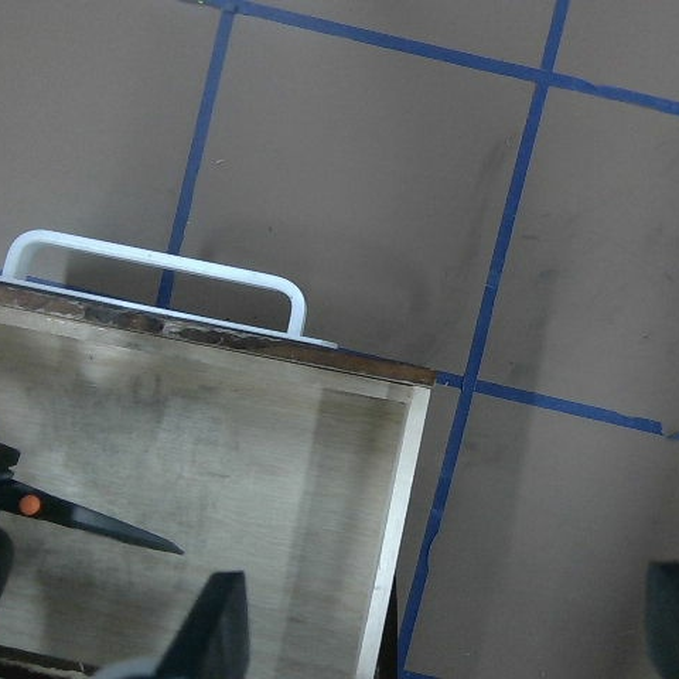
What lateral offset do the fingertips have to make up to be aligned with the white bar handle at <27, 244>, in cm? left 21.4 cm
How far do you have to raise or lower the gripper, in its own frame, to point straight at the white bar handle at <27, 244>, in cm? up 9.0 cm
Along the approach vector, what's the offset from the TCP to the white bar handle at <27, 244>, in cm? 20.6 cm
